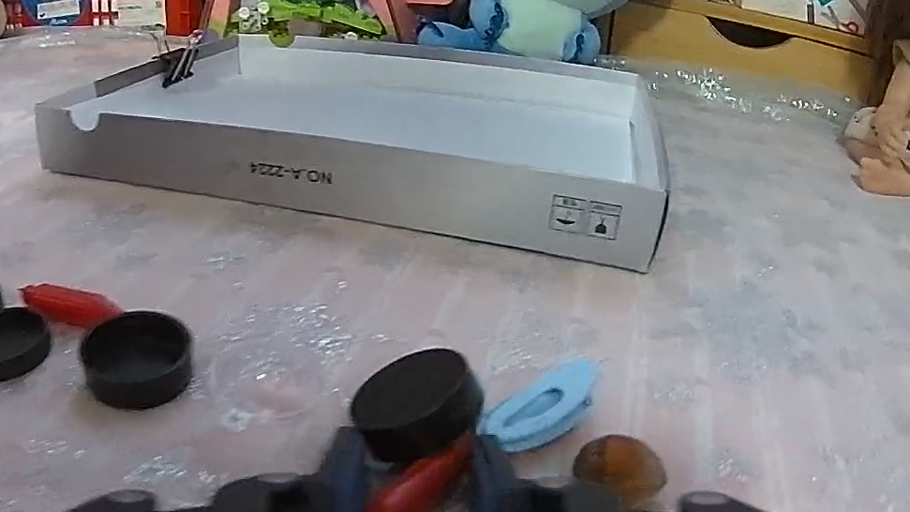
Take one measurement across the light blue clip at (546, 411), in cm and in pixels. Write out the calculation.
Physical size ≈ 1.6 cm
Edges: (530, 385), (562, 435)
Apparent size = √((562 - 530)² + (435 - 385)²) = 59 px
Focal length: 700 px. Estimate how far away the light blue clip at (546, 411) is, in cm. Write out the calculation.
Depth = focal length · physical size / apparent size = 700 · 1.6 / 59 = 19.0 cm
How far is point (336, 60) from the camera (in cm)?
48.9
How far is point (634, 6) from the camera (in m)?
0.531
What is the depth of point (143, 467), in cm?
16.5
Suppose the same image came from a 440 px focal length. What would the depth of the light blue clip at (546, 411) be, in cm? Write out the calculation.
Depth = focal length · physical size / apparent size = 440 · 1.6 / 59 = 11.9 cm
